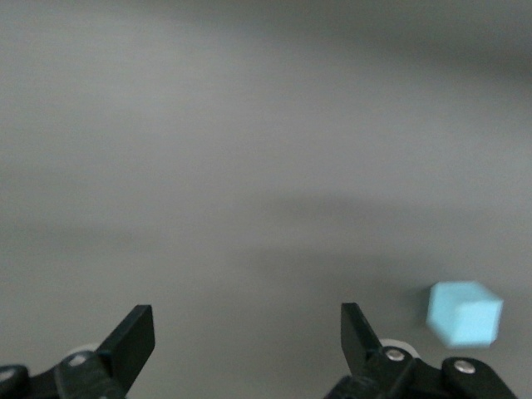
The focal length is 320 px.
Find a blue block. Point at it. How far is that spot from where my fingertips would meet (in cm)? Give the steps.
Where the fingertips would meet: at (248, 324), depth: about 16.4 cm
Blue block: at (464, 309), depth: about 42.0 cm
Ahead = object depth - fingertip depth = 42.0 - 16.4 = 25.6 cm
Right of the fingertips: about 26.8 cm
Down from the fingertips: about 7.8 cm
Straight-line distance = sqrt(ahead^2 + right^2 + down^2) = sqrt(25.6^2 + 26.8^2 + 7.8^2) = 37.9 cm
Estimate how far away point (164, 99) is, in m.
0.402
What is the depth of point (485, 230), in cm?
45.8
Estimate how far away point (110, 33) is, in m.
0.383
